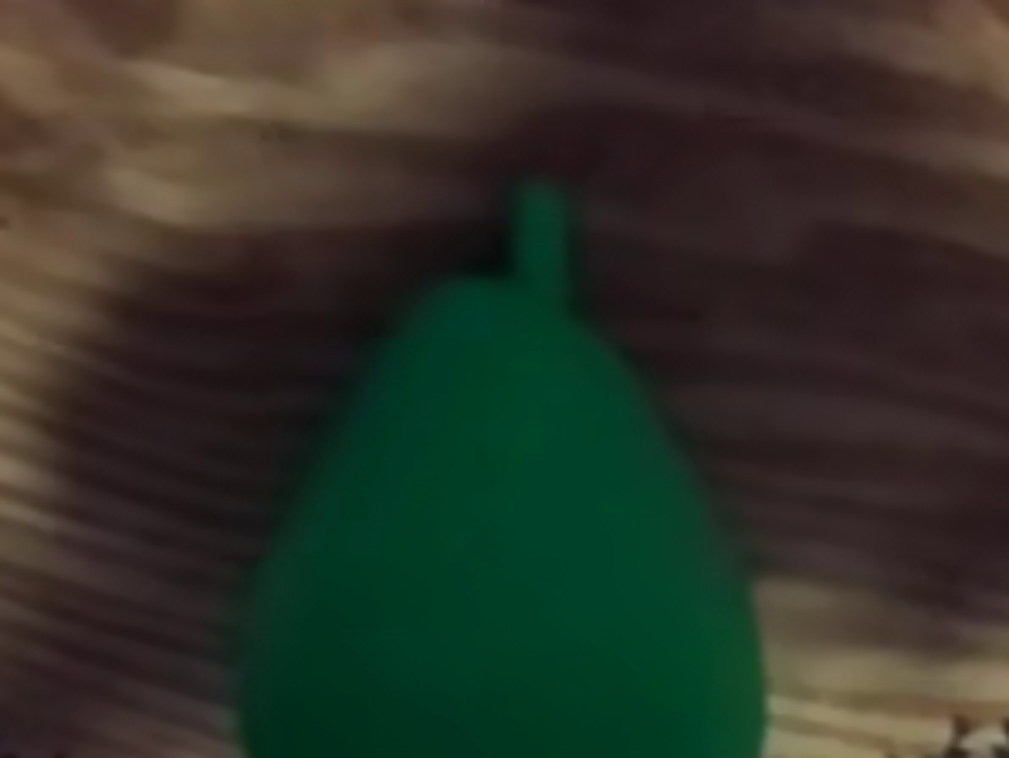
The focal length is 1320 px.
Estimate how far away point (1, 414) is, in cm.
17.2
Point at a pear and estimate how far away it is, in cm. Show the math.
Pixel: (506, 668)
Edge pixels: (239, 717), (703, 494)
Size in the image = sqrt((703 - 239)^2 + (717 - 494)^2) = 515 px
Physical size ≈ 5.9 cm
Depth = focal length * physical size / size in the image = 1320 * 5.9 / 515 = 15.1 cm
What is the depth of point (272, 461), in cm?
17.9
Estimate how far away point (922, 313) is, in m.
0.175
